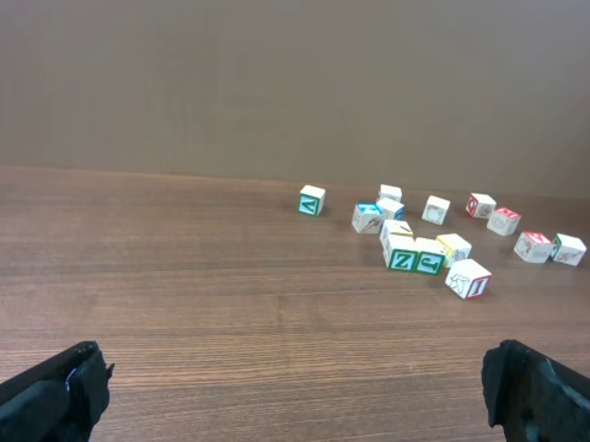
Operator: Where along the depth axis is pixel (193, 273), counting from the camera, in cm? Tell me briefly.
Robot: Pixel (193, 273) appears at a camera distance of 40.4 centimeters.
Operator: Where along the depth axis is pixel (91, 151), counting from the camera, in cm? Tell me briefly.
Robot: Pixel (91, 151) appears at a camera distance of 56.7 centimeters.
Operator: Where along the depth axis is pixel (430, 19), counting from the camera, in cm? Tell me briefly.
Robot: Pixel (430, 19) appears at a camera distance of 54.9 centimeters.
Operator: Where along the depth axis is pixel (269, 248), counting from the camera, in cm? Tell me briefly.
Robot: Pixel (269, 248) appears at a camera distance of 46.1 centimeters.
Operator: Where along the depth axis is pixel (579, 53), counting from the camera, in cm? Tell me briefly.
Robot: Pixel (579, 53) appears at a camera distance of 60.7 centimeters.
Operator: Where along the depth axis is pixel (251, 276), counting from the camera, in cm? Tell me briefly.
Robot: Pixel (251, 276) appears at a camera distance of 41.0 centimeters.
